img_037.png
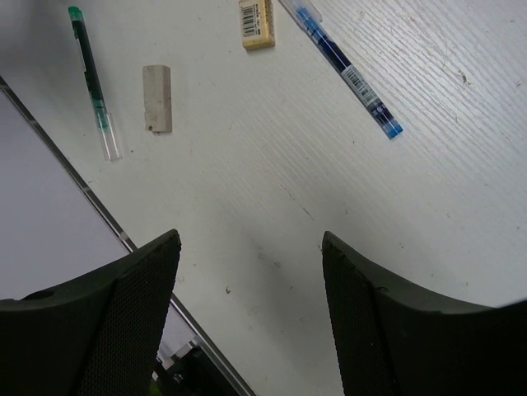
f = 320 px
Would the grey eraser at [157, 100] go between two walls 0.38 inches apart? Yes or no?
No.
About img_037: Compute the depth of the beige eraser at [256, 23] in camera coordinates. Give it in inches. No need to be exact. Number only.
9
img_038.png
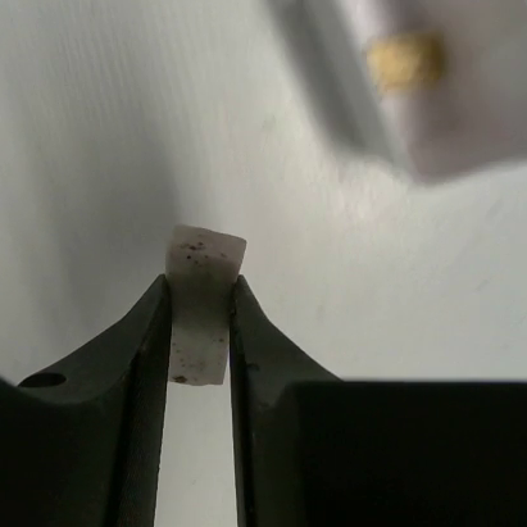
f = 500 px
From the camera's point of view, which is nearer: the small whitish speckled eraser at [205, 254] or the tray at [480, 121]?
small whitish speckled eraser
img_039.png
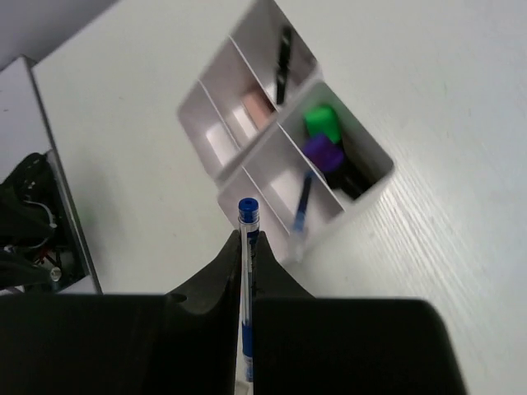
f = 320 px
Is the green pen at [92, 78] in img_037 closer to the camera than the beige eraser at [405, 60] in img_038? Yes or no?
No.
